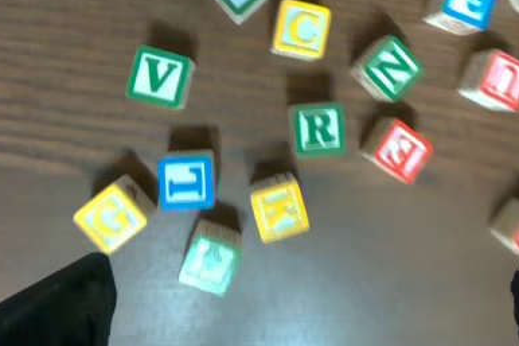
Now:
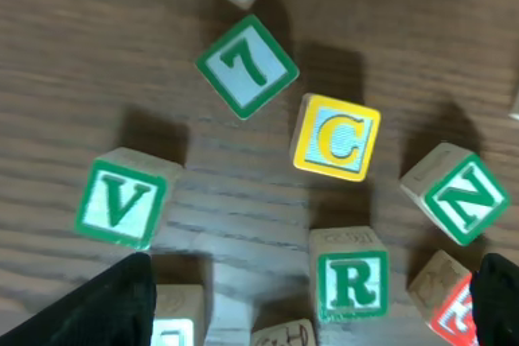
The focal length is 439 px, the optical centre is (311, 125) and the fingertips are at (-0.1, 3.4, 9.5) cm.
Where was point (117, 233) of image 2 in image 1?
[157, 97]
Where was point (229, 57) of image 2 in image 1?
out of view
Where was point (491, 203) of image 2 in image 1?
[409, 71]
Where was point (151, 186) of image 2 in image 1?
[178, 64]
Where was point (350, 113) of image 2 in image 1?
[310, 11]
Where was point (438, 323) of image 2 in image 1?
[379, 155]
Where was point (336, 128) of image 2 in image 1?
[301, 21]
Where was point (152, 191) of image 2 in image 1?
[179, 67]
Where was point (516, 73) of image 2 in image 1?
out of view
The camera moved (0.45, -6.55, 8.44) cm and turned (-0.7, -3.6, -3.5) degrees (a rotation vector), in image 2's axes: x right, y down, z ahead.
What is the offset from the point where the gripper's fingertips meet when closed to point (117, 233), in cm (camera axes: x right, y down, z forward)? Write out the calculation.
Same point in image 1: (157, 97)
Lens distortion: small
Corrected for the turn = (157, 97) rotated by (0.7, 3.6, 3.5) degrees = (189, 84)
Shift in y = 84 - 233 = -149 px
Pixels from centre = 84 - 125 = -41 px
Depth = (focal length × move down - pixels from centre × move ahead) / shift = (439 × (-6.55) - (-41) × 8.44) / (-149) = (-2875.45 - (-346.04)) / (-149) = -2529.41 / (-149) = 17.0 cm
Right of the camera = (x - centre x) × depth / focal length = (117 - 311) × 17.0 / 439 = -7.5 cm
Down from the camera = (y - centre y) × depth / focal length = (233 - 125) × 17.0 / 439 = 4.2 cm
Offset = (right, down, depth) - fingertips = (-7.5, 4.2, 17.0) - (-0.1, 3.4, 9.5) = (-7.4, 0.8, 7.5) cm
Between the fingers? no
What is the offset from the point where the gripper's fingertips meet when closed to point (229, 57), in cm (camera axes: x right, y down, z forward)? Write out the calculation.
Same point in image 1: out of view, so can't triangulate
Estimated depth ≈ 16.5 cm
Right of the camera = (x - centre x) × depth / focal length = (229 - 311) × 16.5 / 439 = -3.1 cm
Down from the camera = (y - centre y) × depth / focal length = (57 - 125) × 16.5 / 439 = -2.6 cm
Offset = (right, down, depth) - fingertips = (-3.1, -2.6, 16.5) - (-0.1, 3.4, 9.5) = (-3.0, -6.0, 7.0) cm
Between the fingers? no
